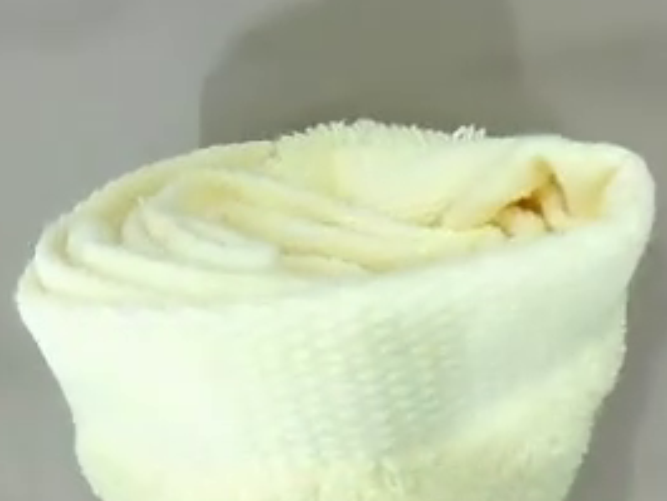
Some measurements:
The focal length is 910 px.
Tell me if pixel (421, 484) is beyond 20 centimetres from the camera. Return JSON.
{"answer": false}

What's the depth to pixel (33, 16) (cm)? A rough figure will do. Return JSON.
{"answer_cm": 16}

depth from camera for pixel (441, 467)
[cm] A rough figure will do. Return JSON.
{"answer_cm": 10}

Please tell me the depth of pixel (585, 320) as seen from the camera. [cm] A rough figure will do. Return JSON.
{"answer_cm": 10}

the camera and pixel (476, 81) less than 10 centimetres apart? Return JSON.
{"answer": false}

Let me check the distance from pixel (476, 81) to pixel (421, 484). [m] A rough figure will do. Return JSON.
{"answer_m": 0.07}

